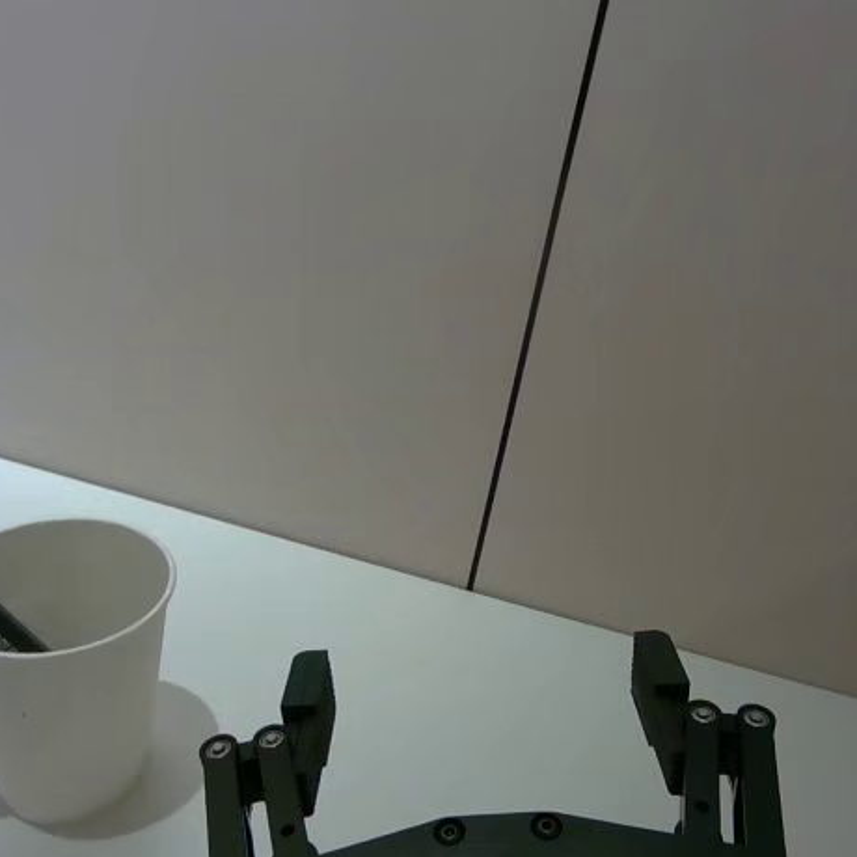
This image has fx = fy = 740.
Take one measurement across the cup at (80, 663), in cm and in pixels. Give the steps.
Actual size ≈ 12.6 cm
Edge pixels: (24, 526), (129, 784)
Apparent size = √((129 − 24)² + (784 − 526)²) = 279 px
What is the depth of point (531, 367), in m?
0.44
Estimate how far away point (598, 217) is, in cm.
39.6
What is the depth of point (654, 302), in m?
0.41
